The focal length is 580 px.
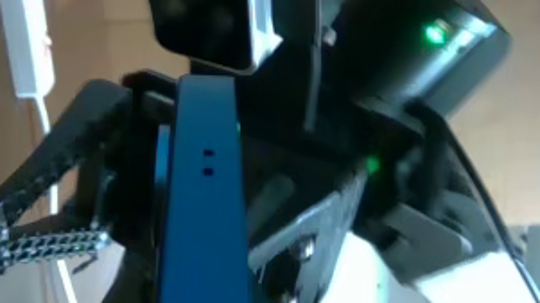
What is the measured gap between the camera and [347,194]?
0.652 feet

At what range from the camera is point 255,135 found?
205 mm

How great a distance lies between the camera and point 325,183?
18.6cm

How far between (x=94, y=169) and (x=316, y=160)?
0.079 m

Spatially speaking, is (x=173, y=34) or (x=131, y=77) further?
(x=131, y=77)

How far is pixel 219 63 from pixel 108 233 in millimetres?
80

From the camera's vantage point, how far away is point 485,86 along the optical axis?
98.8 cm

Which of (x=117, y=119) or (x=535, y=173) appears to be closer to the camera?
(x=117, y=119)

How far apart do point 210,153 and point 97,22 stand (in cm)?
85.8

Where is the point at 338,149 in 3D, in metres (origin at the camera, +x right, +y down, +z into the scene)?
(0.022, -0.001, 0.203)

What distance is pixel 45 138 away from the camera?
18.7 centimetres

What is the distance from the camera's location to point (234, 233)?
82mm

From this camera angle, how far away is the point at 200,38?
0.643ft

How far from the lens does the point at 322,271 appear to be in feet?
0.668

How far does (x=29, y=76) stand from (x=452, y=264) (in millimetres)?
409

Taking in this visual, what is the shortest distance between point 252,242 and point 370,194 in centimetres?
13.3

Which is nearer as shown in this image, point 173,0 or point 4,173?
point 173,0

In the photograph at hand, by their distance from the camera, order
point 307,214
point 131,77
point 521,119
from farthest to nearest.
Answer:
point 521,119 > point 131,77 > point 307,214

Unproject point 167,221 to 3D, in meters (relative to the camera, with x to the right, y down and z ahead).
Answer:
(-0.015, 0.010, 0.083)

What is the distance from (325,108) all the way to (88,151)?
0.115 m

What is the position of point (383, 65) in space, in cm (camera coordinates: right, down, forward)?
(4.7, -3.7, 25.4)

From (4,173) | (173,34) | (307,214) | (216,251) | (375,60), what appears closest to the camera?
(216,251)

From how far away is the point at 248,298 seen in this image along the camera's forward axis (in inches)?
2.91
